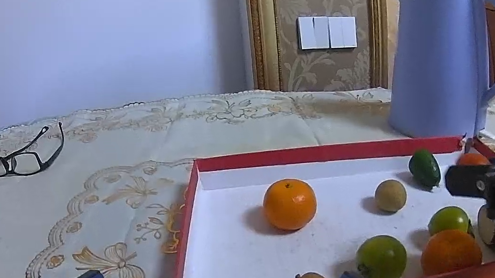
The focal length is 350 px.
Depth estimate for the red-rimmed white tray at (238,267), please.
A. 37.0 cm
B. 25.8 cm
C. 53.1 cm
B.

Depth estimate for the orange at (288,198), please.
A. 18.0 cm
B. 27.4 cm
B.

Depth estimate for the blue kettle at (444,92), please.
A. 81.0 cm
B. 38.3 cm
B.

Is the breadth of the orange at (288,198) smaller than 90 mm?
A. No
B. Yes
B.

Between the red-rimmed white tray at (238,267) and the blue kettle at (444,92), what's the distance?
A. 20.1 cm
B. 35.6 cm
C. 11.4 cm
B.

